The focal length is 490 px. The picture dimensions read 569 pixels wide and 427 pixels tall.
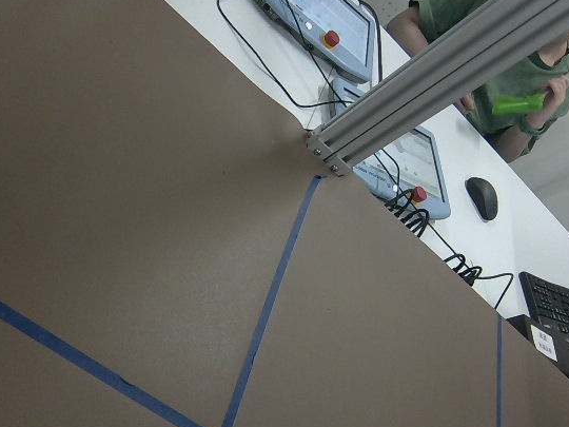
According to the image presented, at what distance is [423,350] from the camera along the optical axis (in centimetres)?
62.2

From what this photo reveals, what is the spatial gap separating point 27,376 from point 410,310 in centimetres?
46.4

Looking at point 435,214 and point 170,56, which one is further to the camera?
point 435,214

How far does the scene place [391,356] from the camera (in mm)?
578

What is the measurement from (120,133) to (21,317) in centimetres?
19.4

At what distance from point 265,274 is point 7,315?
0.796 ft

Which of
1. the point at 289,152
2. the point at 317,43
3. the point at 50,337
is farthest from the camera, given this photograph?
the point at 317,43

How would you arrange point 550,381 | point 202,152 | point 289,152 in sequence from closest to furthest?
point 202,152
point 289,152
point 550,381

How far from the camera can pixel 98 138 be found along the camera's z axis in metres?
0.438

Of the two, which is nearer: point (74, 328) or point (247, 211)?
point (74, 328)

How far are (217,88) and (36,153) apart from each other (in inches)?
9.36

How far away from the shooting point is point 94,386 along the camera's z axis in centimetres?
34.8

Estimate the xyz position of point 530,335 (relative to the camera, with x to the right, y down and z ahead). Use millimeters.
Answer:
(452, 225, 913)

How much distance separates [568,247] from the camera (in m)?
1.442

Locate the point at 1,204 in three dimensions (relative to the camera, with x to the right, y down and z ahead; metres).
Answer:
(-0.212, -0.007, 0.359)

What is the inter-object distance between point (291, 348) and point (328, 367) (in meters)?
0.051

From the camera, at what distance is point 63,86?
17.20 inches

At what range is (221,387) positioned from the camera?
41.6 centimetres

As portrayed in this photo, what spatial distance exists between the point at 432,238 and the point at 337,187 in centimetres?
39.3

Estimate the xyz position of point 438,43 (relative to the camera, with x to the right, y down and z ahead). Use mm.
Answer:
(156, -172, 508)

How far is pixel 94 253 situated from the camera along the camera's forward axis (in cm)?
39.0

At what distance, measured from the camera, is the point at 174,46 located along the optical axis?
0.552 meters
